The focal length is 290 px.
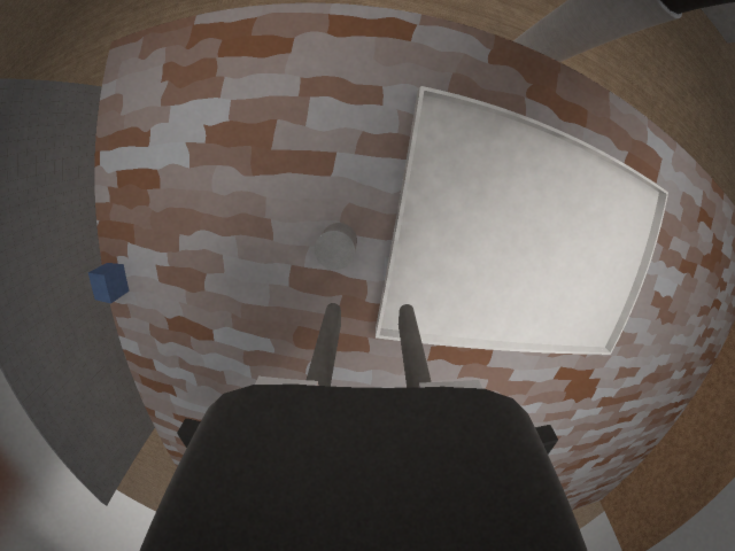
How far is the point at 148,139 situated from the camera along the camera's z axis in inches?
7.31

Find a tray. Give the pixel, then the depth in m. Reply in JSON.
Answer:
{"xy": [515, 233], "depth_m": 0.211}

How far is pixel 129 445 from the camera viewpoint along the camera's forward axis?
474 mm

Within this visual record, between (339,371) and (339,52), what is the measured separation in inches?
10.78

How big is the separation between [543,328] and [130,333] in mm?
461

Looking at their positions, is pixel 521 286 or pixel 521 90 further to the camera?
pixel 521 286

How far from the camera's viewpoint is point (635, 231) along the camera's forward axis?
20.3 cm

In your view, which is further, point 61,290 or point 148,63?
point 61,290

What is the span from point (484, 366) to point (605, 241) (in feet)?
0.57

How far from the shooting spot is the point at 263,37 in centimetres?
15.9

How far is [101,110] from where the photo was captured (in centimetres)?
16.9

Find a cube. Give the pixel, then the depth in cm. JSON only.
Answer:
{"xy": [108, 282], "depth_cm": 20.8}

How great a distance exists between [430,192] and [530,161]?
0.09m

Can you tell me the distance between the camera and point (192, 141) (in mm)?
189

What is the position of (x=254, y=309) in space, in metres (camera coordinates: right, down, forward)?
(-0.101, 0.030, 0.244)

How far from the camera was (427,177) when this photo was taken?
0.648 feet

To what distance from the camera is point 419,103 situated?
0.17 meters

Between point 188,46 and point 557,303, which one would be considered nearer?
point 188,46

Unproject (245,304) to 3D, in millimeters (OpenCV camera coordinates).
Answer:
(-109, 26, 242)
